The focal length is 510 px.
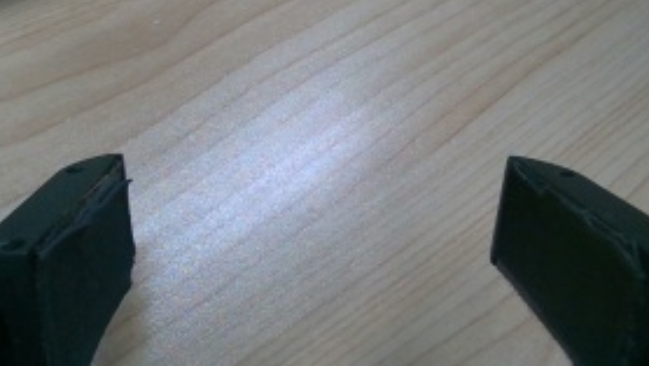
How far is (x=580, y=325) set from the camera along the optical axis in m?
0.084

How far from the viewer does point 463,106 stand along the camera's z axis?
16.0 centimetres

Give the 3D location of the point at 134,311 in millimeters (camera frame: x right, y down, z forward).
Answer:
(-43, 29, 110)

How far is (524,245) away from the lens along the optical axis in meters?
0.098

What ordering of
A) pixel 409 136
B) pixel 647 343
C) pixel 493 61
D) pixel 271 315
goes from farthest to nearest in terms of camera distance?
pixel 493 61, pixel 409 136, pixel 271 315, pixel 647 343

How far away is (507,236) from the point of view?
10.2cm

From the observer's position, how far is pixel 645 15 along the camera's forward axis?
20.2cm

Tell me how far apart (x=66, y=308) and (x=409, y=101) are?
11.4cm

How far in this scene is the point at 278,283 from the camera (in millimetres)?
122

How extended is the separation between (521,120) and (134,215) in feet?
0.392

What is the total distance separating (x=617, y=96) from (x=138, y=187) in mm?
158

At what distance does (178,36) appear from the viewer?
0.472 ft

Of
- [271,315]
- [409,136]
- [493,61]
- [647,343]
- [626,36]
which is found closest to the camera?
[647,343]

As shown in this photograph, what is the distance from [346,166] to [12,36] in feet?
0.318

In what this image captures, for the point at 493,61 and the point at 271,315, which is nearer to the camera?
the point at 271,315

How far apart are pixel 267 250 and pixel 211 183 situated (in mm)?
23

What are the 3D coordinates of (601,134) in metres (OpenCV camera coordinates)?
(0.088, -0.016, 0.170)

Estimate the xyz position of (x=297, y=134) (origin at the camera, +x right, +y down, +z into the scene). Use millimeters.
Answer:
(-8, -13, 141)

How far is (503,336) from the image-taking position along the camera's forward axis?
13.1 cm

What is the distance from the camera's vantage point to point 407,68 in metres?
0.161

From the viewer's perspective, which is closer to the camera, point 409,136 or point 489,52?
point 409,136

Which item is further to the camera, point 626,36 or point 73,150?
point 626,36

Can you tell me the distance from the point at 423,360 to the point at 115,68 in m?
0.110
